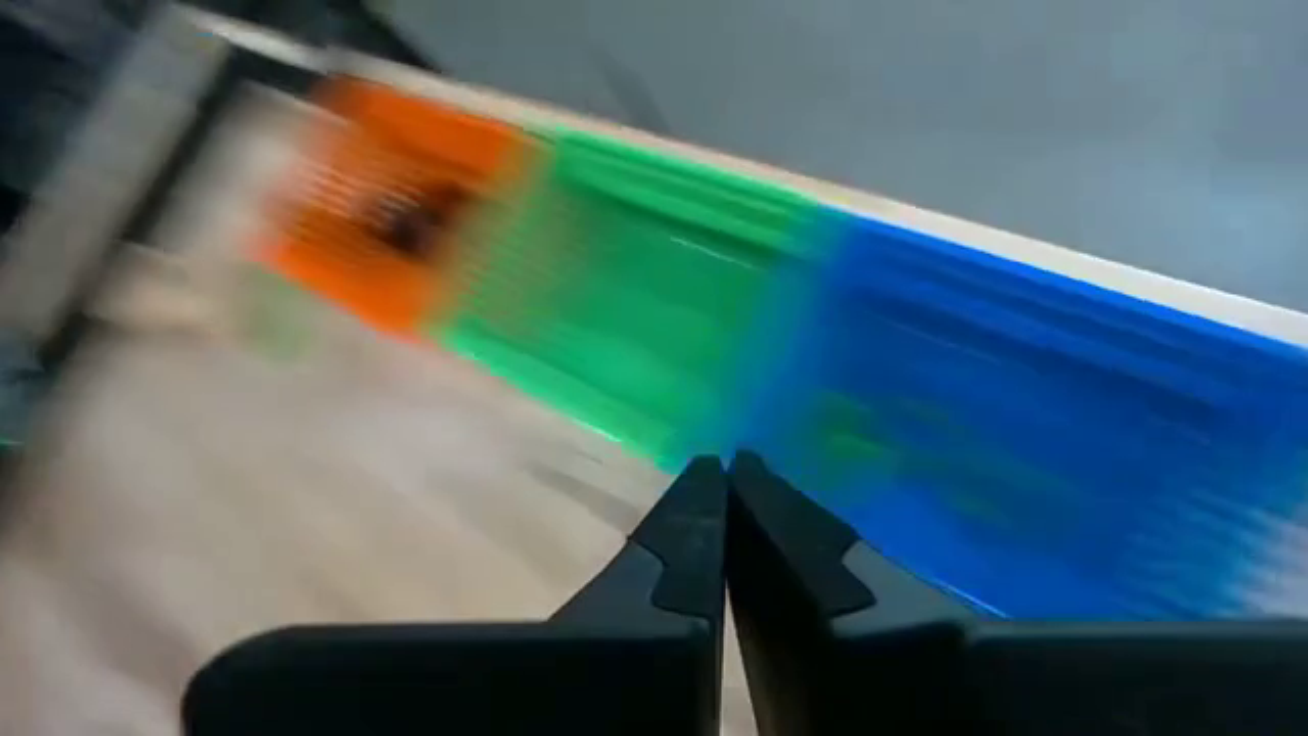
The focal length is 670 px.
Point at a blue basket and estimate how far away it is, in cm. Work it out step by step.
Position in the image: (1047, 430)
Endpoints: (978, 599), (1075, 280)
Size in pixels = sqrt((1075 - 978)^2 + (599 - 280)^2) = 333 px
Real size: about 11.3 cm
Distance from the camera = focal length * real size / size in pixels = 670 * 11.3 / 333 = 22.7 cm
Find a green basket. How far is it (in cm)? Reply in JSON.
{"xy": [628, 258], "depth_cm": 33.6}
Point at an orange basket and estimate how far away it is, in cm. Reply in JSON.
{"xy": [411, 160], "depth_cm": 40.9}
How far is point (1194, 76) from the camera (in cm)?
107.4
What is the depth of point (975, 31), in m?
1.25
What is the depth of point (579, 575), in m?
0.30
